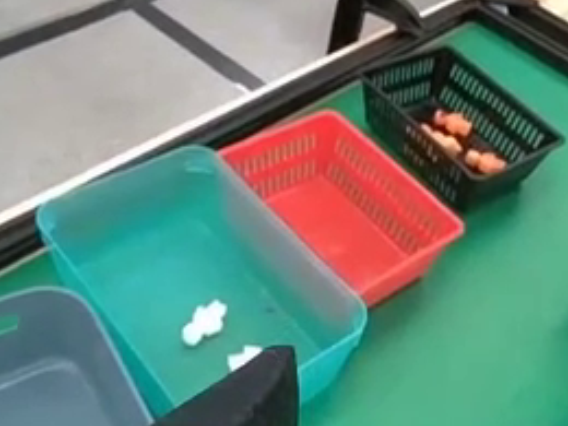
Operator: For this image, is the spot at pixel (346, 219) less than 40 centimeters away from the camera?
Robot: no
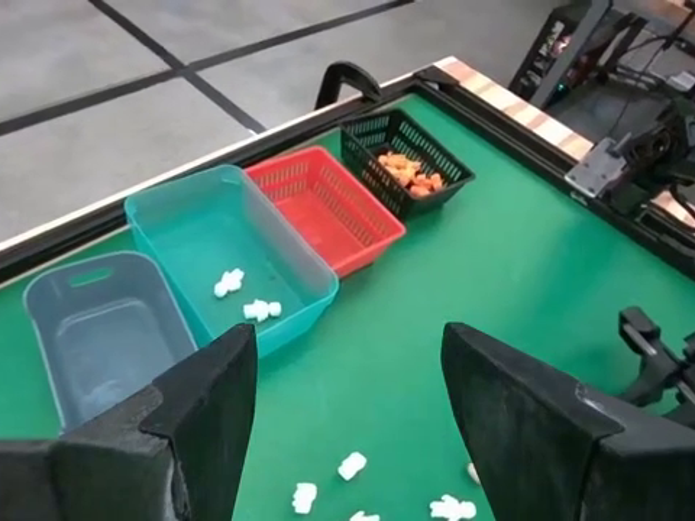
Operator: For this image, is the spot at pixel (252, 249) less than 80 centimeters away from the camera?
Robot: yes
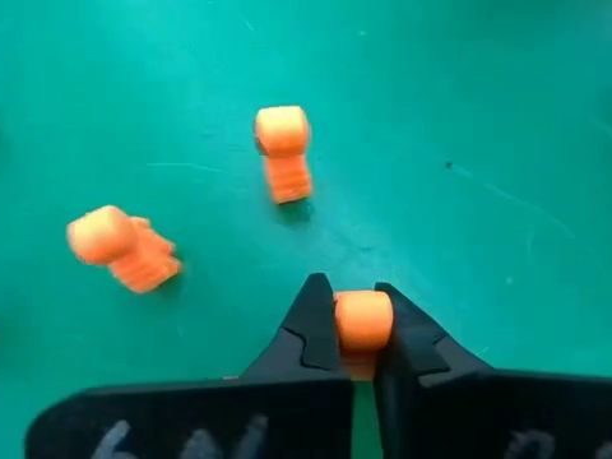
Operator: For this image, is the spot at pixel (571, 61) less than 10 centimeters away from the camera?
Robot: no
